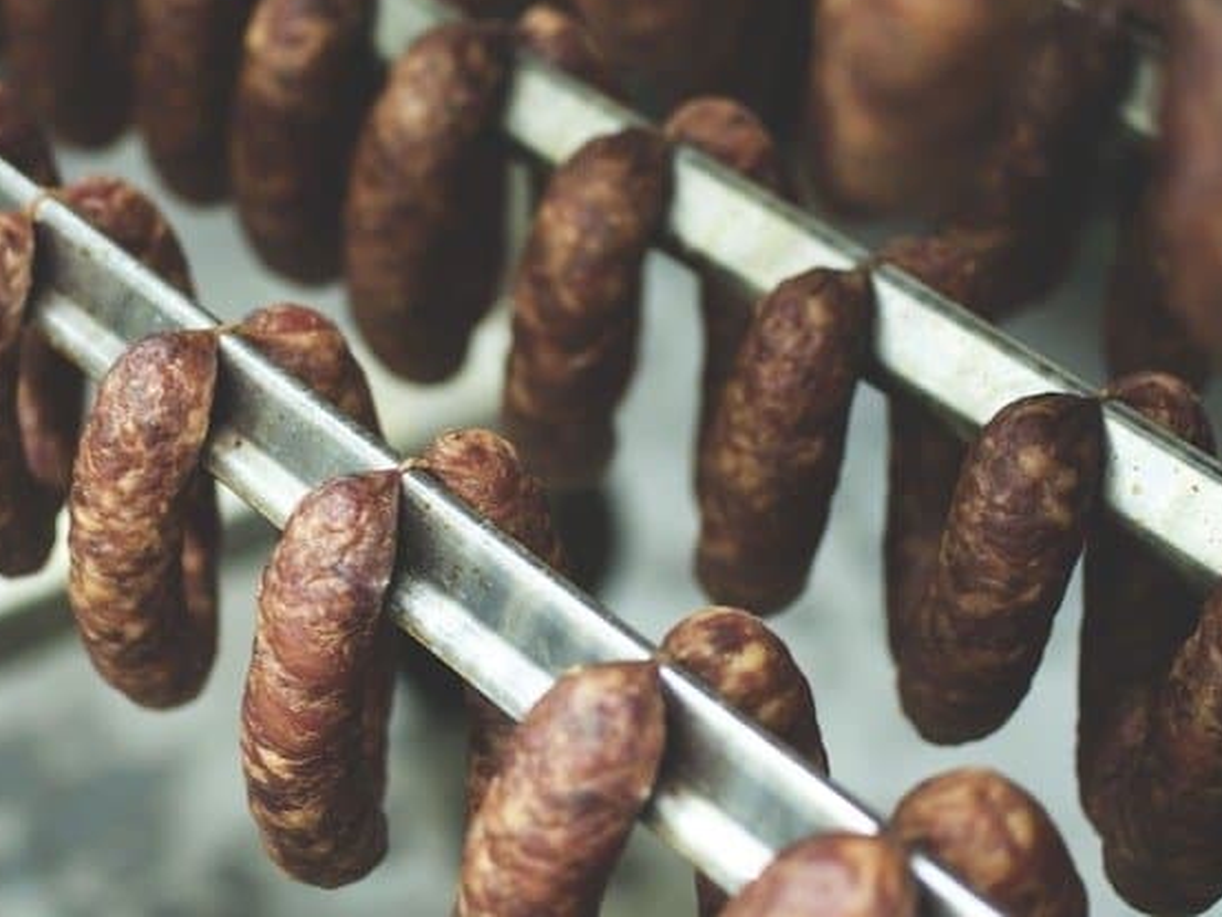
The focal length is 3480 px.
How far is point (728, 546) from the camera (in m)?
0.984
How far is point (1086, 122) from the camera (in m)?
1.052
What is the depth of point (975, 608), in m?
0.899
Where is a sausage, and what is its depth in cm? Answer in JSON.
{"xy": [1132, 602], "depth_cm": 92.5}
